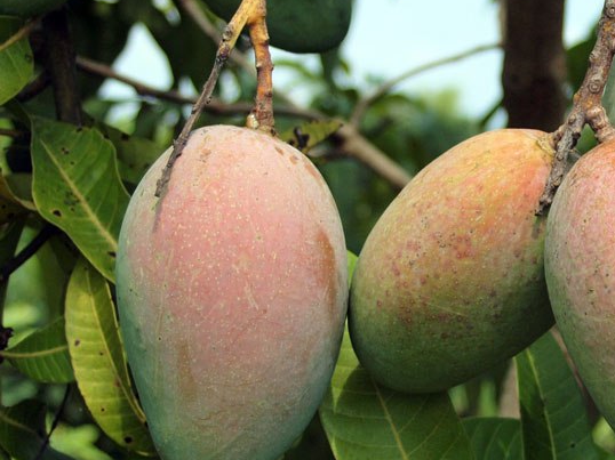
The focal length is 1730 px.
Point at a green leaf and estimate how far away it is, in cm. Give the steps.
Location: (103, 361)
Edges: (78, 263), (128, 448)
Apparent span = √((128 - 78)² + (448 - 263)²) = 192 px
Physical span ≈ 7.4 cm
Depth = focal length × physical span / apparent span = 1730 × 7.4 / 192 = 66.7 cm
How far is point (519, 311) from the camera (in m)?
0.577
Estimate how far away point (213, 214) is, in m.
0.558
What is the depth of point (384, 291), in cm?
57.9
